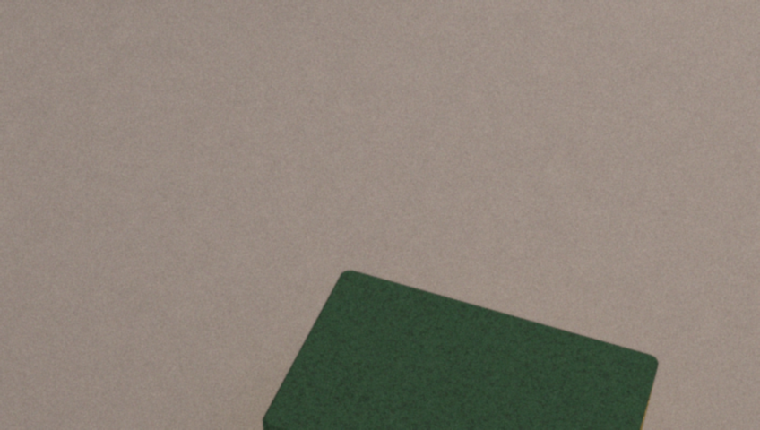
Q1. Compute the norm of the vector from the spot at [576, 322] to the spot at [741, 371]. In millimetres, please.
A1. 52

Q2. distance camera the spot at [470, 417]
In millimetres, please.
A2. 351

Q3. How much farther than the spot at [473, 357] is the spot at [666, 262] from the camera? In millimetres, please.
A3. 78

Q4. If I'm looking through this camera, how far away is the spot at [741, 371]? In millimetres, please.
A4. 412

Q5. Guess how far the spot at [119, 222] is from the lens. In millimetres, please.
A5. 454

